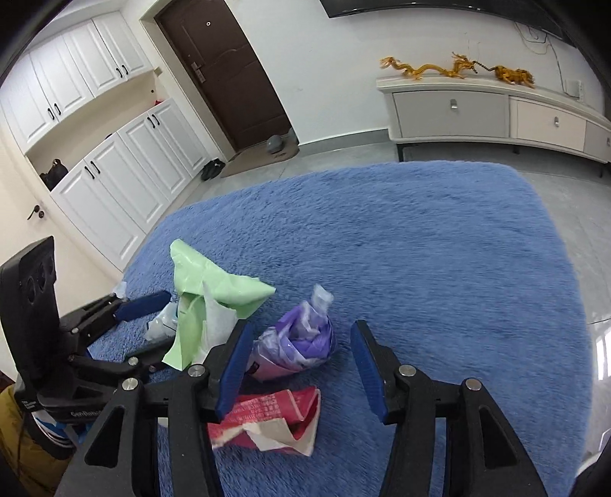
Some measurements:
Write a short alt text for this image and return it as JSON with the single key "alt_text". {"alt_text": "Black gripper with blue pads above crumpled wrappers on a fuzzy blue surface in a tiled room"}
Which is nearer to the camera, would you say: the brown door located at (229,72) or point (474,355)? Point (474,355)
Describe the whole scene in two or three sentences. Black gripper jaws with blue pads reach over a fuzzy blue surface scattered with crumpled green, purple and red wrappers. Behind it is a tiled room with white cabinets, a dark brown door and a low grey and cream cabinet topped with golden dragon-like figures. Another gripper-like black device is visible at the left.
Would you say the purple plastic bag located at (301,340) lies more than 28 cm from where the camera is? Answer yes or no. No
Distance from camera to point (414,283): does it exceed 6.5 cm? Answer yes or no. Yes
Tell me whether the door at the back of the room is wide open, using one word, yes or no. No
